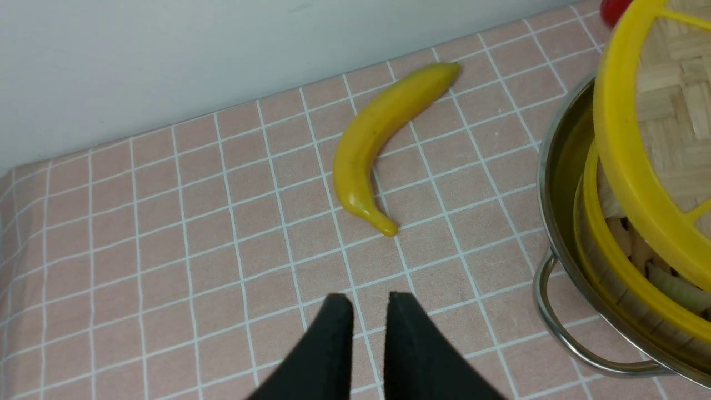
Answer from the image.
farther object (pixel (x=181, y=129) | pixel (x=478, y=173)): pixel (x=181, y=129)
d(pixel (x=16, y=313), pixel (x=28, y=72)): 22 centimetres
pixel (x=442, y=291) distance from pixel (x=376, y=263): 6 centimetres
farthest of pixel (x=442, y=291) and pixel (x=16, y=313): pixel (x=16, y=313)
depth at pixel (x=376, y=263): 42 centimetres
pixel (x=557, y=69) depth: 47 centimetres
